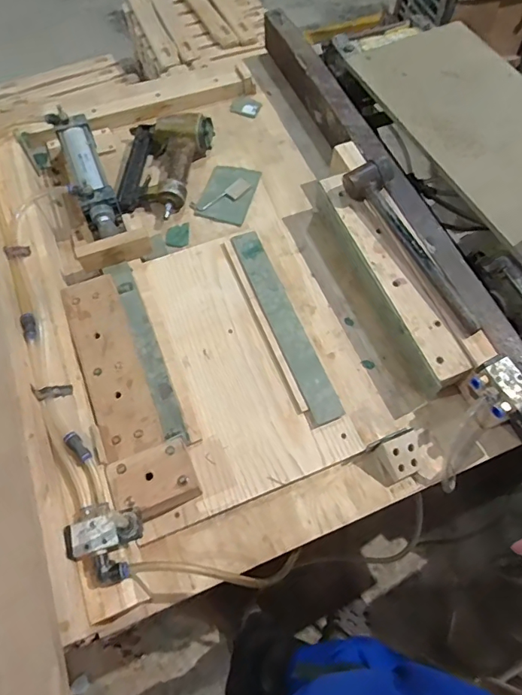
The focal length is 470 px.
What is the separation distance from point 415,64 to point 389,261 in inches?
15.97

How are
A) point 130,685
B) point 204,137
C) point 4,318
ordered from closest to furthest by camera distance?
point 4,318 → point 204,137 → point 130,685

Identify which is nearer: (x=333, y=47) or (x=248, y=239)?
(x=248, y=239)

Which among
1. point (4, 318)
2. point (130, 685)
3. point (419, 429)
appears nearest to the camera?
point (4, 318)

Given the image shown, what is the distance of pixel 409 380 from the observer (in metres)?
0.732

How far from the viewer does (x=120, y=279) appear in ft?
2.516

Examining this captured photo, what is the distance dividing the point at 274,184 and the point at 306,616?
112.9 centimetres

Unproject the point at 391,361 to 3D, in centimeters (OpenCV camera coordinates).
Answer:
(20.9, 2.2, 74.4)

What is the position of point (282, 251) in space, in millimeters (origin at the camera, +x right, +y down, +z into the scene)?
(39, -174, 834)

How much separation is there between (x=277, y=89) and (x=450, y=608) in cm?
135.7

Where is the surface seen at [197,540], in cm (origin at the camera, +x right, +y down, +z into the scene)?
(-8.5, 25.9, 63.9)

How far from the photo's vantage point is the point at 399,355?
0.738m

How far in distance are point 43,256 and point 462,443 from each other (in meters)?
0.699

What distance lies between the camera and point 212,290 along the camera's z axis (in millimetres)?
778

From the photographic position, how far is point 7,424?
53.7 cm

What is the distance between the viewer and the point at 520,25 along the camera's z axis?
1.727 meters

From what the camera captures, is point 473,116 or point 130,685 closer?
point 473,116

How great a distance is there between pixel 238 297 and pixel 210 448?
0.829ft

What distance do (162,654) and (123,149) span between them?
4.147 ft

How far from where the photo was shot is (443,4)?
1.654 metres

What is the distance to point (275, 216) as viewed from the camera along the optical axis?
862 millimetres

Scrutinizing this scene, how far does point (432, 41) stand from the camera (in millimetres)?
846
